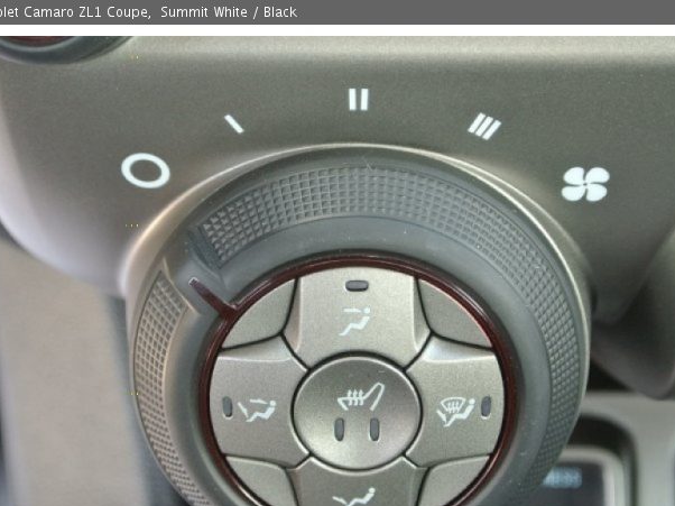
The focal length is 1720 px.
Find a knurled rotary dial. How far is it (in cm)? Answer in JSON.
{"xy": [356, 351], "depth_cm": 27.3}
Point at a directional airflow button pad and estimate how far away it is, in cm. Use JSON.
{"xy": [358, 398], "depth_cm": 27.6}
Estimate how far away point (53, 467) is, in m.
0.362
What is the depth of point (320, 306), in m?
0.273
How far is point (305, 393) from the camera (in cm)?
27.6
